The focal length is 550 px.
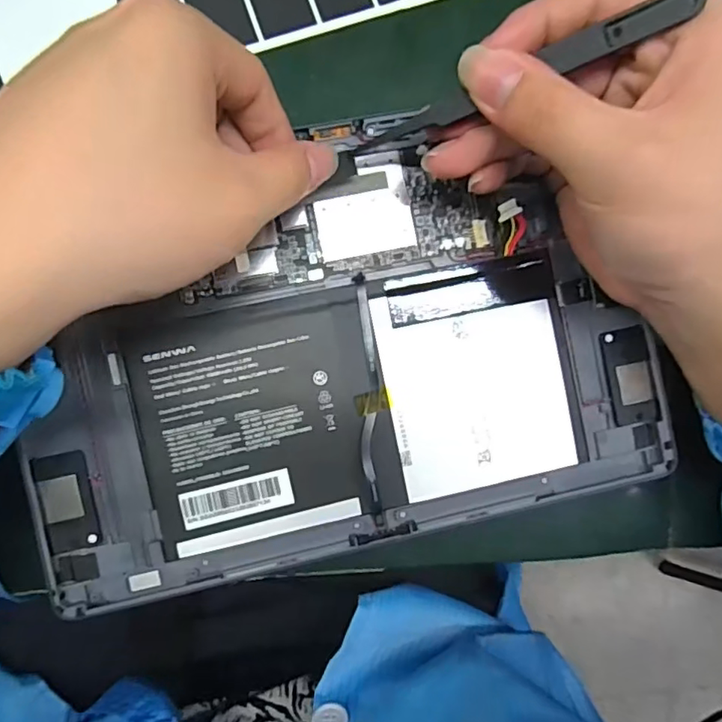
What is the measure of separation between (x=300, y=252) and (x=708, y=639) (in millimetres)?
1097

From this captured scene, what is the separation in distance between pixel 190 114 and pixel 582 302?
0.559 feet

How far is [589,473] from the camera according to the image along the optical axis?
0.235m

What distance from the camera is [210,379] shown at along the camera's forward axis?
0.214 metres

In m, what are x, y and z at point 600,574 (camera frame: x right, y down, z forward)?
(0.443, 0.398, 1.036)

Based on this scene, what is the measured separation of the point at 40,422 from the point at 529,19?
0.724 feet

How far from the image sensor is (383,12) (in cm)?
25.1

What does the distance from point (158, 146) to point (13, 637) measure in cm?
38.8

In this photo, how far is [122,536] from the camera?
211 millimetres

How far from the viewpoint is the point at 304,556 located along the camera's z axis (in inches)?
8.54

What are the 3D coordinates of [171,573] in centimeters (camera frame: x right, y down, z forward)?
(-7.5, 8.4, 21.4)

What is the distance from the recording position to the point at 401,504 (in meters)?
0.224

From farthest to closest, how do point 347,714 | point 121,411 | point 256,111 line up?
point 347,714
point 121,411
point 256,111

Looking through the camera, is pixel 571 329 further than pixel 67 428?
Yes

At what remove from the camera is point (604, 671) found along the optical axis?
1013 mm

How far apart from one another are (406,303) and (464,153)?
2.37 inches

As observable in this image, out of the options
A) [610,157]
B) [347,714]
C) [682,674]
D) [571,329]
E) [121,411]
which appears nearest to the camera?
[610,157]

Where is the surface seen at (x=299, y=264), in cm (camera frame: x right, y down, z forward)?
(-2.5, -3.8, 22.0)

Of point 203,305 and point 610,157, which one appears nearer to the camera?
point 610,157

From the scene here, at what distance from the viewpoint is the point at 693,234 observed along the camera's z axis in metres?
0.169

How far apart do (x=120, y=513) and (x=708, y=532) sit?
264 millimetres

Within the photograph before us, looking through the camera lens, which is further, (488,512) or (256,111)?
(488,512)

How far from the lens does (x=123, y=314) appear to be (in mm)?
210
